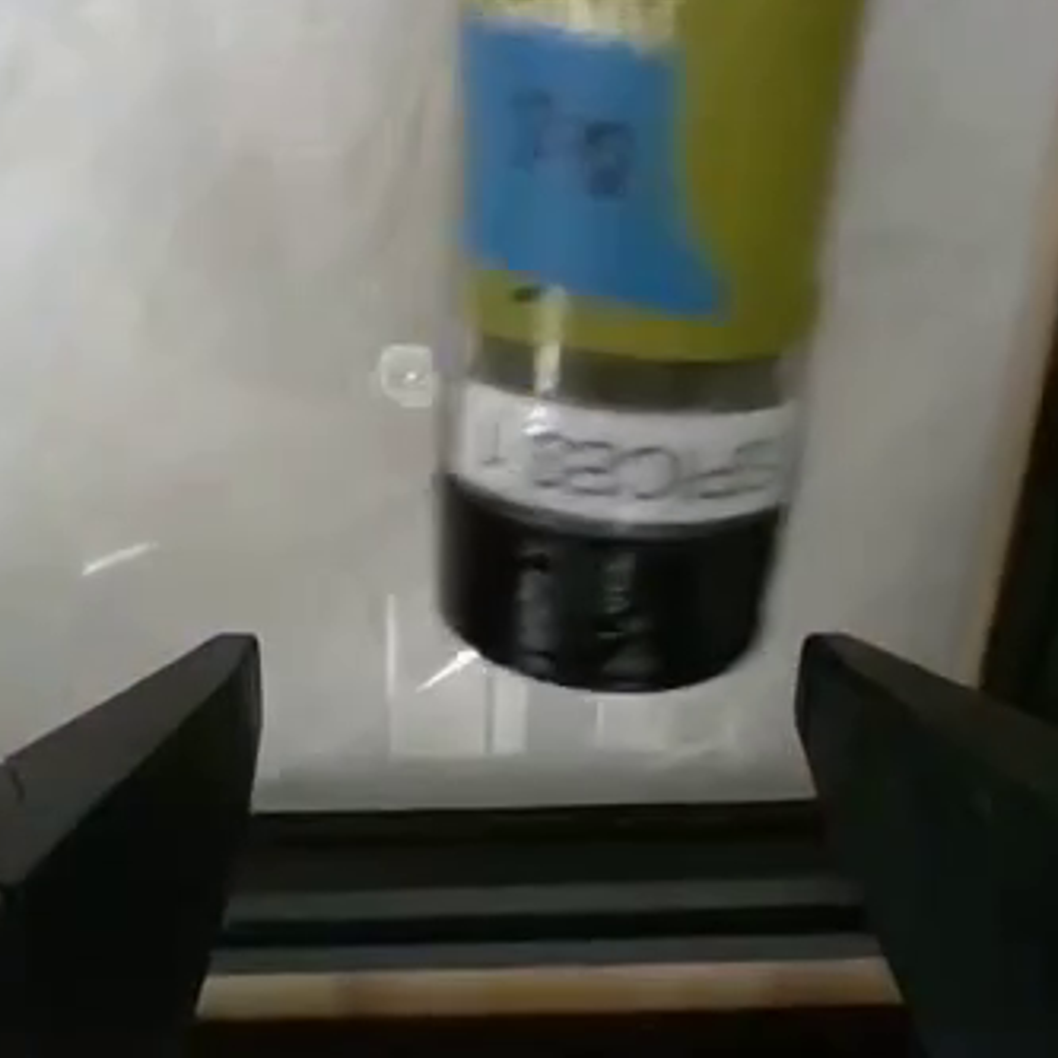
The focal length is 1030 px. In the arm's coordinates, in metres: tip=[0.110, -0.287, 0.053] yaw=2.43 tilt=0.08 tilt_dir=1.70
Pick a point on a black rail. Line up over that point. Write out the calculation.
Black rail: at (624, 910)
Spot straight below the gripper: (523, 627)
Error right in the picture ≈ 0.024 m
Error up in the picture ≈ -0.078 m
Picture right, in the arm's axes = (cos(yaw), sin(yaw)) = (cos(2.43), sin(2.43)) = (-0.757, 0.653)
Picture up, in the arm's axes = (-sin(yaw), cos(yaw)) = (-0.653, -0.757)
Move = error right × picture right + error up × picture up = 0.024 × (-0.757, 0.653) + (-0.078) × (-0.653, -0.757) = (0.033, 0.075) m
Target = tip + move = (0.110, -0.287) + (0.033, 0.075) = (0.143, -0.212) m
Distance to move = √(0.033² + 0.075²) = 0.082 m
Lined up before moving (within 0.02 m)? 0.082 ≥ 0.02, so no
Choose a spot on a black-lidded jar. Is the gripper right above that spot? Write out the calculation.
Black-lidded jar: at (627, 293)
Spot straight below the gripper: (523, 627)
Error right in the picture ≈ 0.009 m
Error up in the picture ≈ 0.039 m
Picture right, in the arm's axes = (cos(yaw), sin(yaw)) = (cos(2.43), sin(2.43)) = (-0.757, 0.653)
Picture up, in the arm's axes = (-sin(yaw), cos(yaw)) = (-0.653, -0.757)
Move = error right × picture right + error up × picture up = 0.009 × (-0.757, 0.653) + 0.039 × (-0.653, -0.757) = (-0.032, -0.024) m
Target = tip + move = (0.110, -0.287) + (-0.032, -0.024) = (0.078, -0.311) m
Distance to move = √((-0.032)² + (-0.024)²) = 0.040 m
Lined up (within 0.02 m)? 0.040 ≥ 0.02, so no
